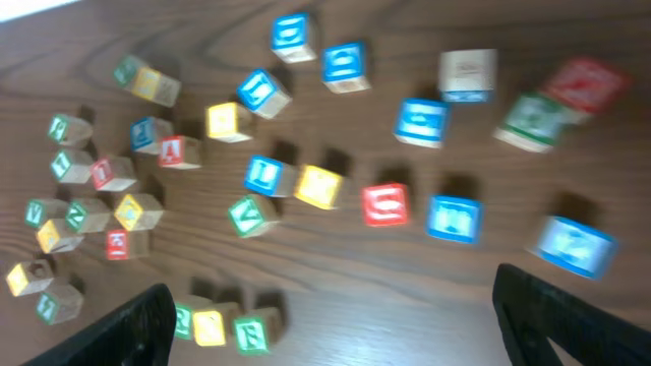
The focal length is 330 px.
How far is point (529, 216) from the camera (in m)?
0.246
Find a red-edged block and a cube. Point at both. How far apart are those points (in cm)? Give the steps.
Red-edged block: pixel (385, 203), depth ~ 25.3 cm
Cube: pixel (455, 212), depth ~ 23.5 cm
Difference across the image ~ 4.7 cm
Depth difference = 25.3 - 23.5 = 1.8 cm
Distance = sqrt(difference across the image**2 + depth difference**2) = sqrt(4.7**2 + 1.8**2) = 5.0 cm
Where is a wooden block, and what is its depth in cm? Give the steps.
Location: (31, 278)
Opposite edges: (25, 261), (33, 291)
Span in the image = sqrt((33 - 25)**2 + (291 - 261)**2) = 31 px
Real span ~ 3.9 cm
Distance = focal length * real span / span in the image = 330 * 3.9 / 31 = 41.5 cm
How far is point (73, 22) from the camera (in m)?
0.445
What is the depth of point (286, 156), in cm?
31.9
